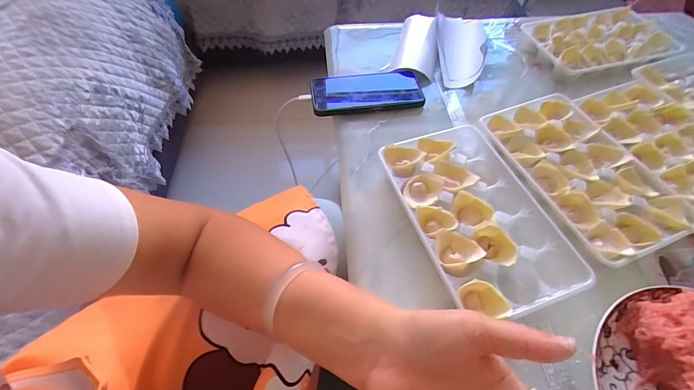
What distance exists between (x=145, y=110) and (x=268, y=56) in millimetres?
586

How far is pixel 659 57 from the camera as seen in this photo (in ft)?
1.724

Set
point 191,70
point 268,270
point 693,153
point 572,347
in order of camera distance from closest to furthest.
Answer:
point 572,347 < point 268,270 < point 693,153 < point 191,70

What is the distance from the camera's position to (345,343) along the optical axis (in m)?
0.225

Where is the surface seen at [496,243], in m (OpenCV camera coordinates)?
(0.154, 0.050, 0.340)

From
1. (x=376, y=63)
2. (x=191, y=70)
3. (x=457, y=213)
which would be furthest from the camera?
(x=191, y=70)

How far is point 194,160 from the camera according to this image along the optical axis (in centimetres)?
132.4

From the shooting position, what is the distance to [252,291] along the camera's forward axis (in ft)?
0.878

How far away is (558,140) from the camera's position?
1.394 feet

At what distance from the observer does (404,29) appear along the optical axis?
61.3cm

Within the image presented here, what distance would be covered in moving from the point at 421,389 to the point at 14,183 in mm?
258

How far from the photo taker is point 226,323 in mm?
328

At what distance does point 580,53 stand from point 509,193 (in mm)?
316

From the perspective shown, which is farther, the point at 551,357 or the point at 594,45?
the point at 594,45

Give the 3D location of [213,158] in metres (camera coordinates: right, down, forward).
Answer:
(-0.541, -0.150, 1.346)

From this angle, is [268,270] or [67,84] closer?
[268,270]

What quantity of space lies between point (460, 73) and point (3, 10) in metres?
0.841

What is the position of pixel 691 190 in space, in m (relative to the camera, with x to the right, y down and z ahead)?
(0.399, -0.006, 0.383)

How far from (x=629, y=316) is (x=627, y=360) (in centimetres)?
3.7

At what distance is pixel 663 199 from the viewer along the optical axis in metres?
0.370

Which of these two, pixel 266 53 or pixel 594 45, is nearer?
pixel 594 45

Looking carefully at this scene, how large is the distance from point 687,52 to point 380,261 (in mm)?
613

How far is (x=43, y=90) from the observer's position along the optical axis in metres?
0.545
